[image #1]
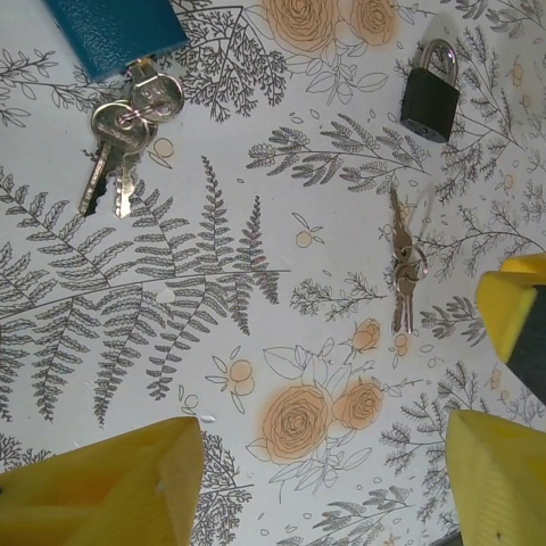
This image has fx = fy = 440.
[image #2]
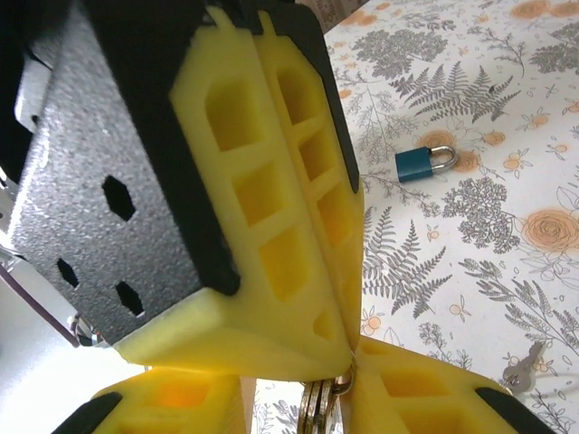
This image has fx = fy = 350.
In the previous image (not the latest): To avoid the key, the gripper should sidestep right.
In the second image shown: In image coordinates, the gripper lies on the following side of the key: left.
